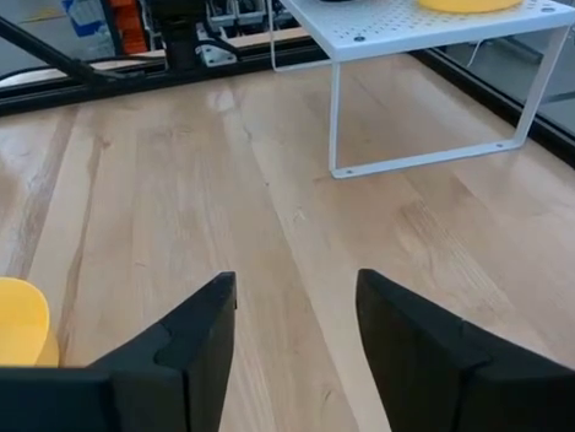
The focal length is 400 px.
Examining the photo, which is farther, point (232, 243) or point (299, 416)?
point (232, 243)

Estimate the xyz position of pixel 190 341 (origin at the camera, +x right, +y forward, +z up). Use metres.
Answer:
(-0.016, 0.065, -0.021)

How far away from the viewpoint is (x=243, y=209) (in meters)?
0.40

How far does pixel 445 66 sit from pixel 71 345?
0.59 m

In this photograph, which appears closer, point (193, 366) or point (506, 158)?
point (193, 366)

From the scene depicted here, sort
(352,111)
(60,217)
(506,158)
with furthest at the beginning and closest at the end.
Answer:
(352,111) > (506,158) > (60,217)

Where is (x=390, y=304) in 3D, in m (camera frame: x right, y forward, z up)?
(0.021, 0.085, -0.019)

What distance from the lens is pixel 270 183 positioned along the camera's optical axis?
427 mm

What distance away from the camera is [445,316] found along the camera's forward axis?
0.08 metres

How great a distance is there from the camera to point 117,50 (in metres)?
2.60

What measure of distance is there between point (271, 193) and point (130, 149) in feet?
0.68

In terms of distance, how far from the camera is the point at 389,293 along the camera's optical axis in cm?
9.1

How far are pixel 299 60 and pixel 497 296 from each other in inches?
19.35

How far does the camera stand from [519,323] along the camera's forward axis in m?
0.29

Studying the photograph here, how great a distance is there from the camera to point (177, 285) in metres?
0.33

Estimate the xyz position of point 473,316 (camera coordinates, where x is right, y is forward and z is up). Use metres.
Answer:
(0.133, 0.297, -0.072)

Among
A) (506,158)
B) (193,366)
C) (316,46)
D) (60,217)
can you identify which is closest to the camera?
(193,366)

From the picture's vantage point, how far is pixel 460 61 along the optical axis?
1.937 feet

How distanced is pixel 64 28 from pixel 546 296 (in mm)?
3878

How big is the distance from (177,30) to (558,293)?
57.5 centimetres

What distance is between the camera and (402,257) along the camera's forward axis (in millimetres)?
342

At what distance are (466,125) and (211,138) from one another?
31.1 cm

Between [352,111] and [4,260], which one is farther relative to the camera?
[352,111]
